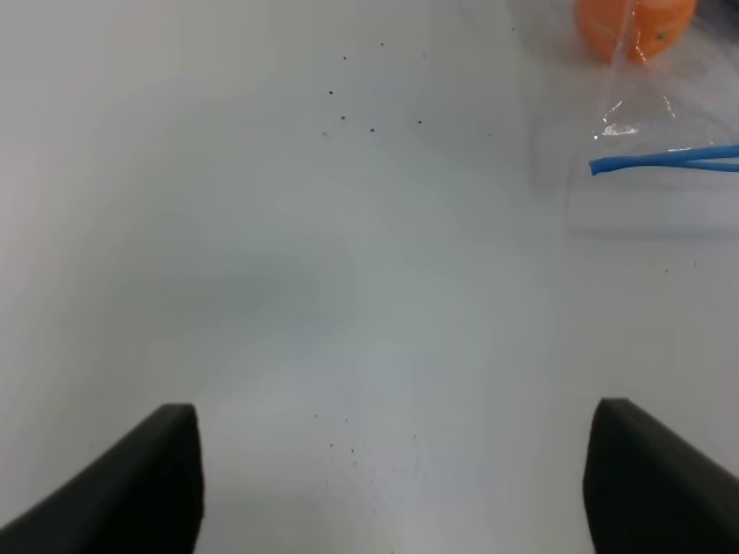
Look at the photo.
How far is the spot at (587, 173) from me, looking through this camera?
A) 0.459 m
B) 0.774 m
A
Under 0.2 m from the camera, the spot at (328, 470)?
A) Yes
B) No
B
how far away is the spot at (486, 22) from the spot at (328, 470)
A) 0.362 m
B) 0.728 m
C) 0.513 m
A
What's the distance between the spot at (141, 263) and the spot at (587, 173)?
A) 0.133 m
B) 0.029 m
C) 0.062 m
D) 0.288 m
D
How far from the camera would you say the spot at (486, 22) is?
A) 0.541 m
B) 0.322 m
C) 0.910 m
A
